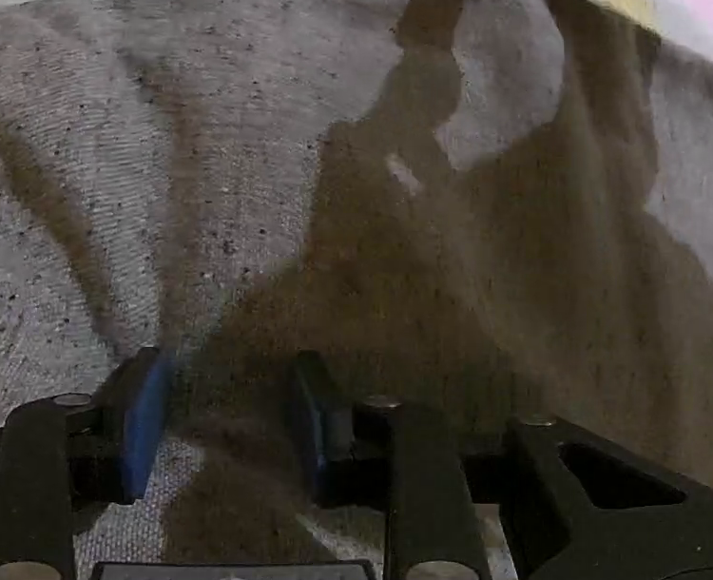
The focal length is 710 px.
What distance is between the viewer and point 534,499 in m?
0.086

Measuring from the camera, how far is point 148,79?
16.3 cm

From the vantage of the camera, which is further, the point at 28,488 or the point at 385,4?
the point at 385,4

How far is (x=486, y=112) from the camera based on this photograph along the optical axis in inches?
7.98

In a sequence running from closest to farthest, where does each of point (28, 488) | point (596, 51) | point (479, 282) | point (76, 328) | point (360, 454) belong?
point (28, 488) < point (360, 454) < point (76, 328) < point (479, 282) < point (596, 51)

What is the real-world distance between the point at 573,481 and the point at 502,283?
103 mm

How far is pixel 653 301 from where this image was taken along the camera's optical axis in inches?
7.89

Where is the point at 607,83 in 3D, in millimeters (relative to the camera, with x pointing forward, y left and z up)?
(228, -88, 68)

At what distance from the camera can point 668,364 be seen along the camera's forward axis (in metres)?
0.194

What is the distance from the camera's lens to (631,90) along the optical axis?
0.232 m

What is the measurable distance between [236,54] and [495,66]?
8.3 cm

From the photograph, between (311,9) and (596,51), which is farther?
(596,51)

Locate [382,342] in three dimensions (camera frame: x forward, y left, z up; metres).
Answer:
(0.165, -0.006, -0.012)

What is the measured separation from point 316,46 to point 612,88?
0.356 feet

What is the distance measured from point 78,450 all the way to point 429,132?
13.2 centimetres

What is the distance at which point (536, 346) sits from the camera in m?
0.179

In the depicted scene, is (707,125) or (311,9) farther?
(707,125)

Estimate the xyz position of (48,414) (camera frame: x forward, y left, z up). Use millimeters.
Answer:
(93, 43, -18)

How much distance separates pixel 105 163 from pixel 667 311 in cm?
16.3

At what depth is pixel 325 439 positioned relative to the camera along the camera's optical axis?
0.347 ft

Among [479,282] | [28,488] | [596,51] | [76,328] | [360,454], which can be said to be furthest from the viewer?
[596,51]

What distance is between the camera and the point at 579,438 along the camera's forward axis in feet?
0.311

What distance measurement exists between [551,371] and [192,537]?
96 mm
